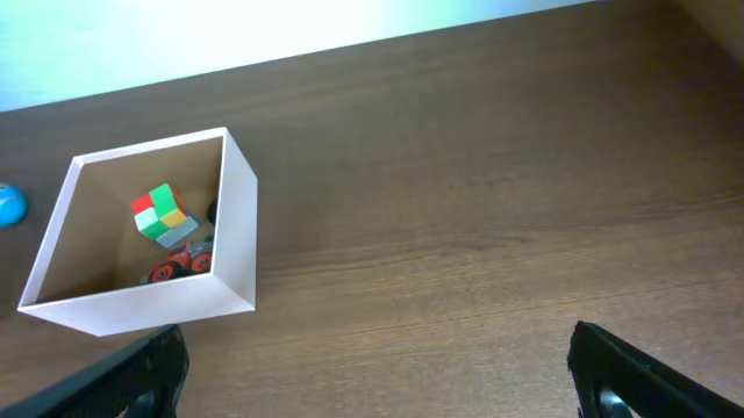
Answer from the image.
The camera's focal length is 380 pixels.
Relative to the gripper, the toy car at (187,261) is on the left.
From where the picture was taken, the toy car at (187,261) is about 0.407 metres away.
The lateral move that lines the hand up with the multicoloured cube is 0.246 metres left.
